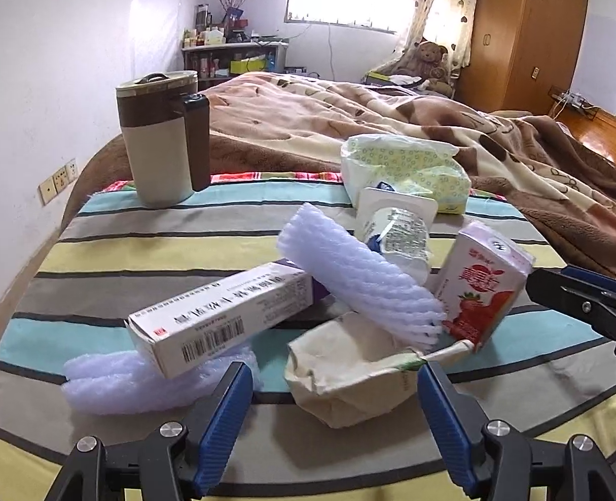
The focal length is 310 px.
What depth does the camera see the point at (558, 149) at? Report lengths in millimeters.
approximately 824 mm

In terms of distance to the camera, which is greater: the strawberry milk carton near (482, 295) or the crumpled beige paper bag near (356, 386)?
the strawberry milk carton

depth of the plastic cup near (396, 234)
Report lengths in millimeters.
approximately 208 mm

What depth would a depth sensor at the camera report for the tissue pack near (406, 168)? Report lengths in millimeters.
approximately 320 mm

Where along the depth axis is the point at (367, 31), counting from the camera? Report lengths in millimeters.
approximately 2033 mm

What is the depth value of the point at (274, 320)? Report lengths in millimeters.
approximately 166 mm

